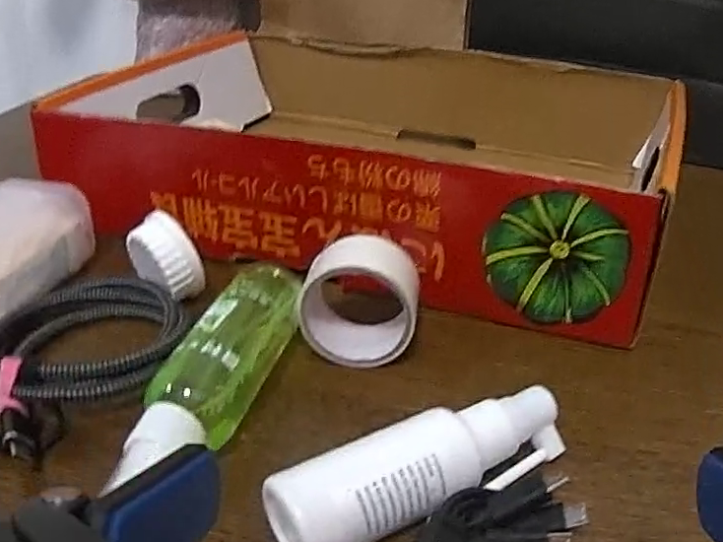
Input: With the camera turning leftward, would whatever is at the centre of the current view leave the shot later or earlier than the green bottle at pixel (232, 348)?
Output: earlier
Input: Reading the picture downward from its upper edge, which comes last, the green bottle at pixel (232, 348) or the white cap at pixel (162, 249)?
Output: the green bottle
